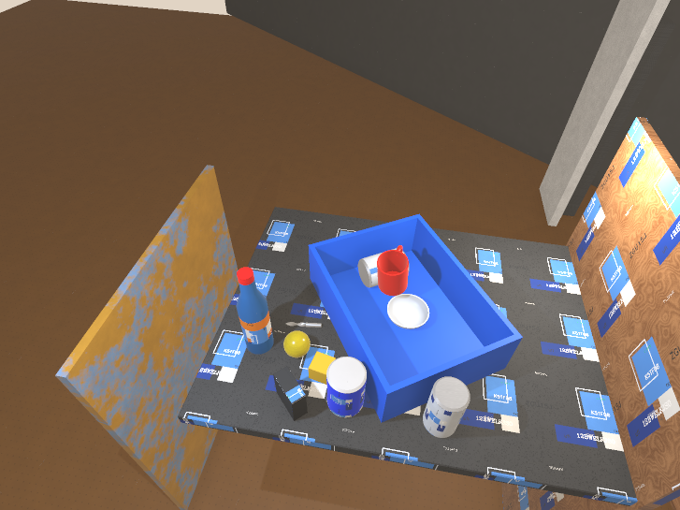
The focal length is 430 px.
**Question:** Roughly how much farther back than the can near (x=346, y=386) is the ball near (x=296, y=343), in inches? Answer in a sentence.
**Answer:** Along the optical axis, the ball near (x=296, y=343) lies beyond the can near (x=346, y=386) by 5.0 in.

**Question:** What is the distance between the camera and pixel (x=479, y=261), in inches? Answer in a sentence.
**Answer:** The z-distance from the camera to pixel (x=479, y=261) is 44.6 in.

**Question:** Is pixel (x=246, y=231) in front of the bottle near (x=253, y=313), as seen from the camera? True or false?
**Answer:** False

